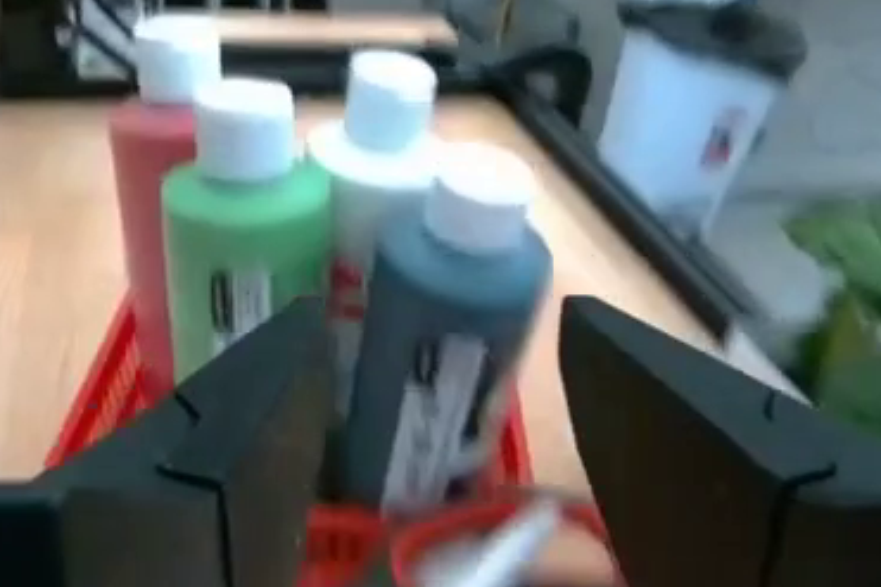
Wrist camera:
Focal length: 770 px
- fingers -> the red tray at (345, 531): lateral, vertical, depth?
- 17 millimetres left, 117 millimetres down and 81 millimetres forward
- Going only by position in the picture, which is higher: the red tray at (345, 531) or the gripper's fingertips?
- the gripper's fingertips
